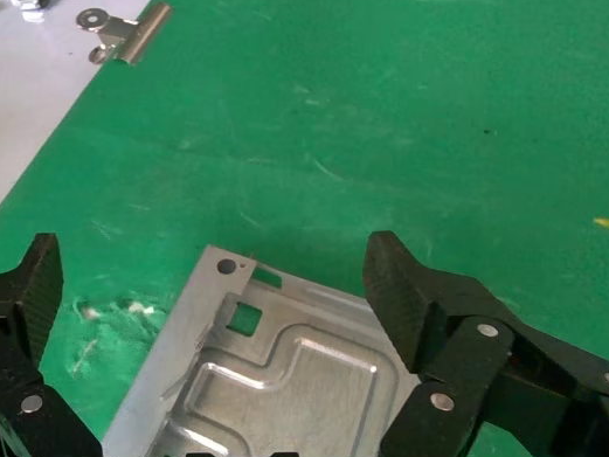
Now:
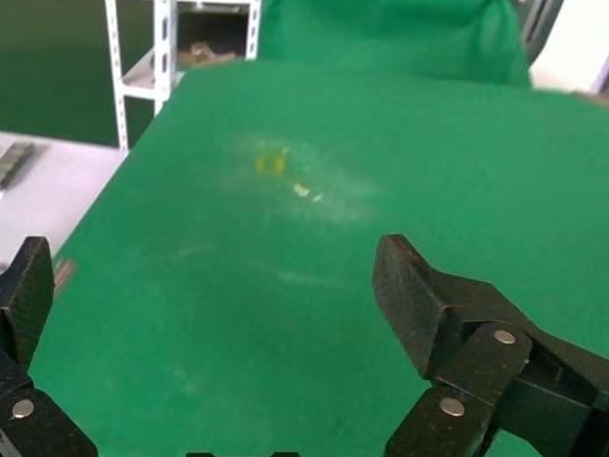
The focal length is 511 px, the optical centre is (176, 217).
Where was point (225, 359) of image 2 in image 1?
[347, 80]
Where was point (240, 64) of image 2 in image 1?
out of view
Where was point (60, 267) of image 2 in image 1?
[155, 10]
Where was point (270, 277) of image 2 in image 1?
[397, 5]
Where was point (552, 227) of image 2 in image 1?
out of view
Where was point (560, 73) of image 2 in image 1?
out of view
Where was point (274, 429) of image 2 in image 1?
[408, 138]
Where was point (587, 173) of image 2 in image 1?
out of view
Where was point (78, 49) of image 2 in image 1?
out of view
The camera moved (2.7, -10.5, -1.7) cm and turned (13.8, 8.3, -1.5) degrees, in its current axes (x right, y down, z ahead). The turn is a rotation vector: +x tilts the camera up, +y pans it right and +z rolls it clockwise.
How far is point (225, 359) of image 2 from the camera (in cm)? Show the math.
Match in image 1: (347, 80)
Lens distortion: small
With the camera's turn undone = (347, 80) rotated by (-13.8, -8.3, 1.5) degrees = (265, 212)
Shift in y = 212 - 359 = -147 px
Pixels from centre = 212 - 217 = -5 px
Depth = (focal length * move down - pixels from centre * move ahead) / shift = (511 * (-10.5) - (-5) * (-1.7)) / (-147) = (-5365.5 - 8.5) / (-147) = -5374 / (-147) = 36.6 cm
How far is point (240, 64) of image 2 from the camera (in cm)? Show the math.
Match in image 1: out of view, so can't triangulate
Depth by eye ≈ 76.1 cm
